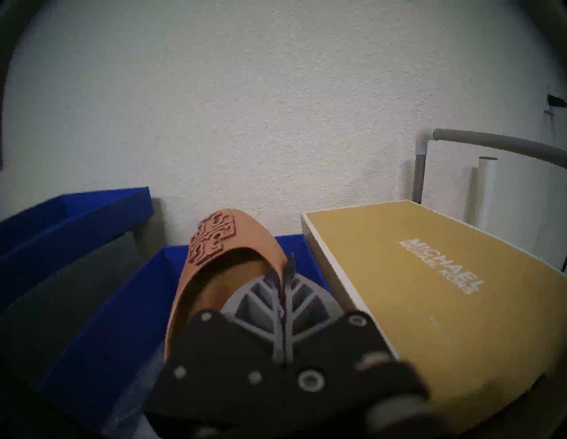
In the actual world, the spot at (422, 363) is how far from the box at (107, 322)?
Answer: 19.2 centimeters.
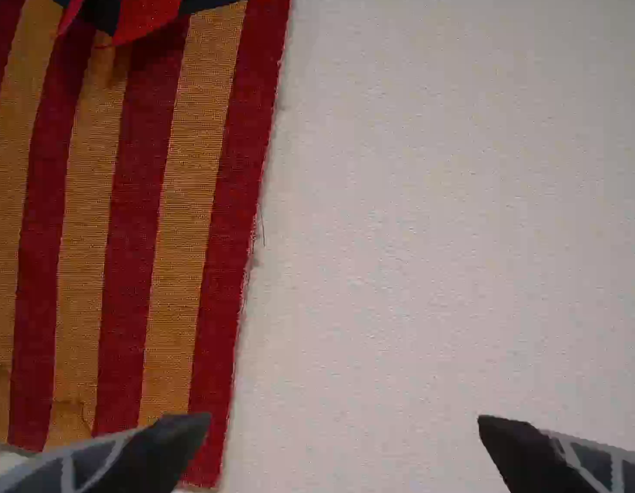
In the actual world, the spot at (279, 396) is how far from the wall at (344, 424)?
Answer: 7.4 centimeters.
